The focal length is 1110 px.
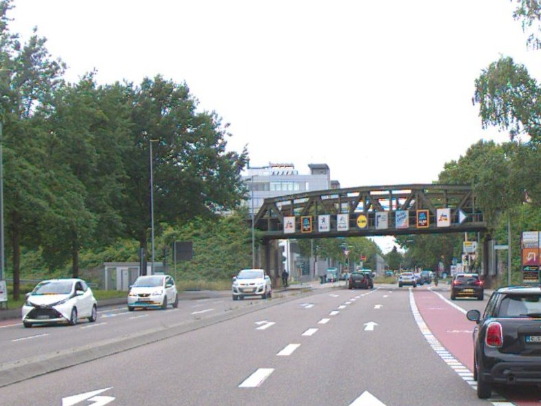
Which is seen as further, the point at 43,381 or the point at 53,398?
the point at 43,381

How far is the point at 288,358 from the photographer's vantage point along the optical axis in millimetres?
20076

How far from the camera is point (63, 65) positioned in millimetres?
63888

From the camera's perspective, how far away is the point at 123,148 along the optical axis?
74478mm

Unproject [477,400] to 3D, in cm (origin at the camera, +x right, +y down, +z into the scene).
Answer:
(260, 236, 1375)

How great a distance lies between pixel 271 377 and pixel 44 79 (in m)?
49.1

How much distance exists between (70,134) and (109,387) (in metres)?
49.4

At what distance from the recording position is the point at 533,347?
43.4 ft

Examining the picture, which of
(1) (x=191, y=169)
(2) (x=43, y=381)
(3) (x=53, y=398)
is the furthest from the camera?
(1) (x=191, y=169)

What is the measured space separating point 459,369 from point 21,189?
3749 centimetres

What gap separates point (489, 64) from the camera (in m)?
68.8

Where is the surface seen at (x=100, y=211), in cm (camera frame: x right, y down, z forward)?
(-1066, 52, 7159)

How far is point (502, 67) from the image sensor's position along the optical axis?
2604 inches

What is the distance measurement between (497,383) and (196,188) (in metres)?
66.7

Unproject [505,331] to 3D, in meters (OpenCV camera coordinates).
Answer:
(2.89, 1.50, 13.45)

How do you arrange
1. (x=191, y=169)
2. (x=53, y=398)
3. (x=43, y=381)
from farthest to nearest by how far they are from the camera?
(x=191, y=169) → (x=43, y=381) → (x=53, y=398)

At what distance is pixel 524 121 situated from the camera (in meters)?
63.7

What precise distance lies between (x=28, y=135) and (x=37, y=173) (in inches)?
116

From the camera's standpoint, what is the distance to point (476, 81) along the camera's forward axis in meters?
64.7

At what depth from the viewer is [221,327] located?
30386mm

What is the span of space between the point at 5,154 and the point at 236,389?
131 ft
